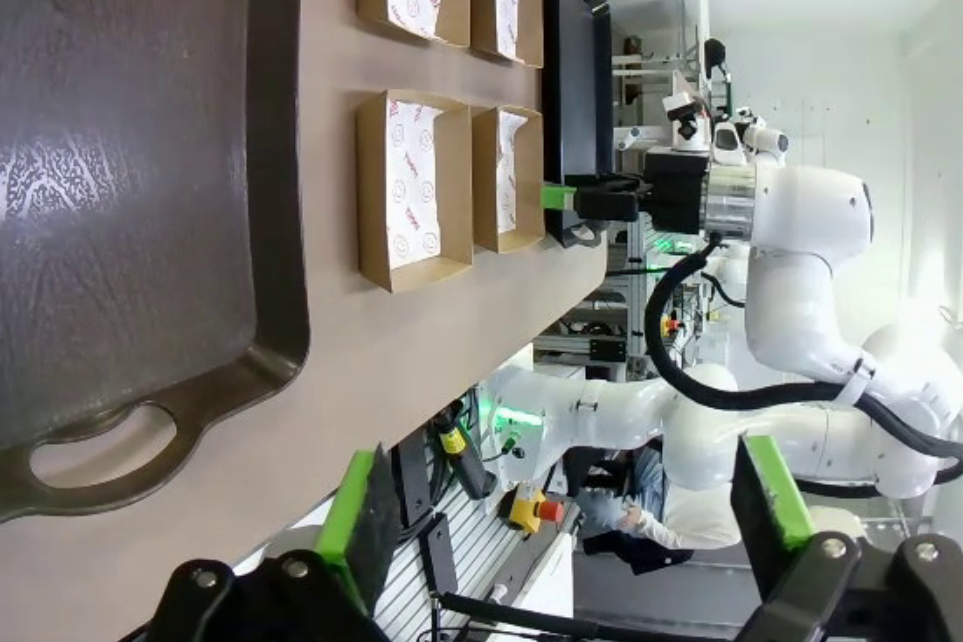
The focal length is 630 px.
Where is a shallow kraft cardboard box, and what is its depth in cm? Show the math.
Position in the image: (451, 125)
Edges: (413, 91), (416, 285)
Size in the image = √((416 − 413)² + (285 − 91)²) = 194 px
Actual size ≈ 15.5 cm
Distance from the camera = focal length × actual size ÷ size in the image = 630 × 15.5 ÷ 194 = 50.3 cm
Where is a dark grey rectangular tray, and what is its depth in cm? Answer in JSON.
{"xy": [152, 287], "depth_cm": 26.4}
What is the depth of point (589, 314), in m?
2.648
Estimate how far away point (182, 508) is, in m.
0.276
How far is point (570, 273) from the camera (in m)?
0.927
